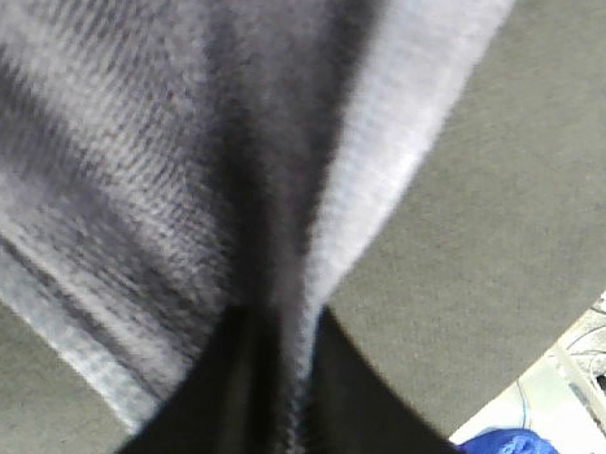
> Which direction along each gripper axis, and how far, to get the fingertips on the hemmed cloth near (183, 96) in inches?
0.6 inches to the left, then 1.9 inches up, then 0.2 inches forward
